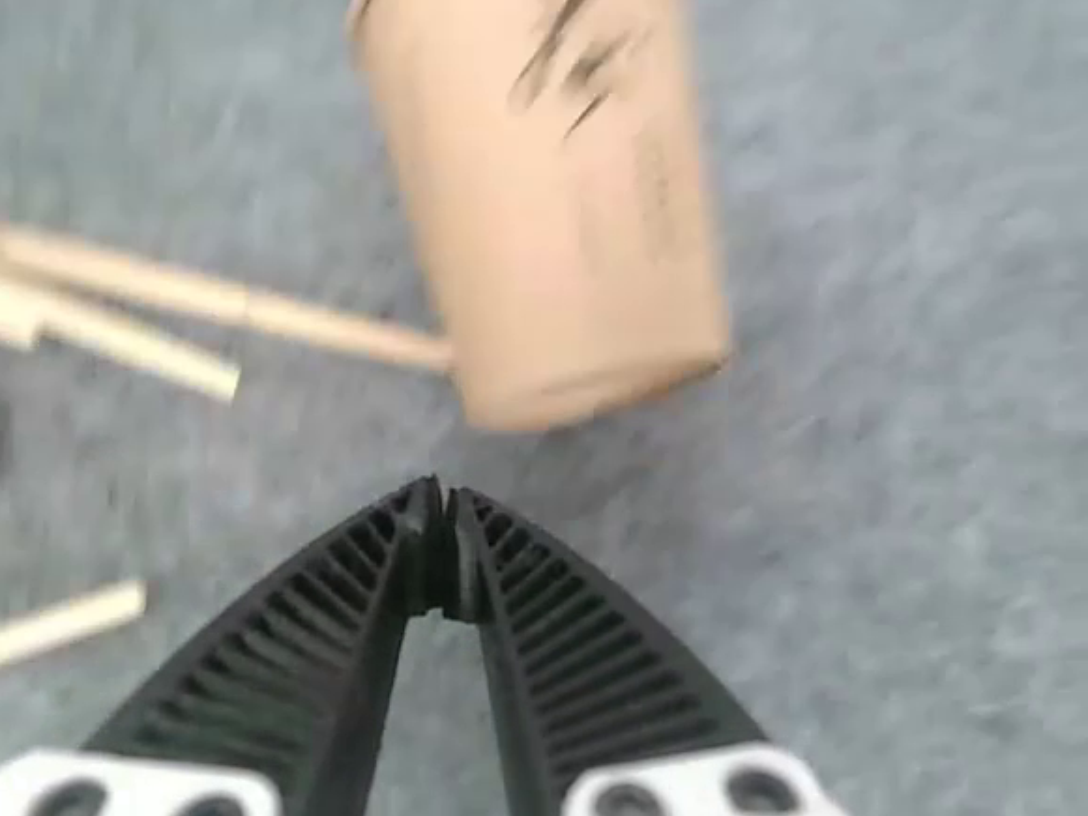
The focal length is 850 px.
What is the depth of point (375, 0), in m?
0.161
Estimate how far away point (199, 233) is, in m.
0.192
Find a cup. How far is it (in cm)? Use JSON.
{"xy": [545, 167], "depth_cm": 14.5}
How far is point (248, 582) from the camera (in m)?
0.167
